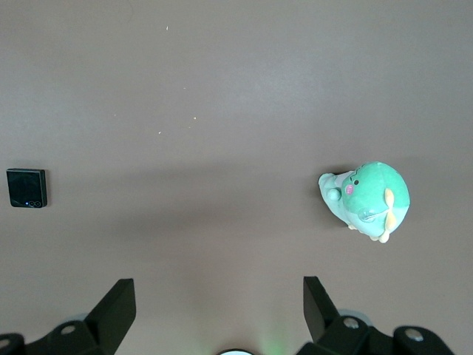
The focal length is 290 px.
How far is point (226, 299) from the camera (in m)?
0.67
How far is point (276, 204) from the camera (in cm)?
62.3
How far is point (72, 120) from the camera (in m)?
0.59
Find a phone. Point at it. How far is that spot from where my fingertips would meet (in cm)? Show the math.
Where the fingertips would meet: at (219, 282), depth ≈ 16.4 cm
Phone: at (26, 188), depth ≈ 60.7 cm
Ahead = object depth − fingertip depth = 60.7 − 16.4 = 44.3 cm
Right of the fingertips ≈ -44.3 cm
Down from the fingertips ≈ -3.9 cm
Straight-line distance = √(ahead² + right² + down²) = √(44.3² + (-44.3)² + (-3.9)²) = 62.8 cm
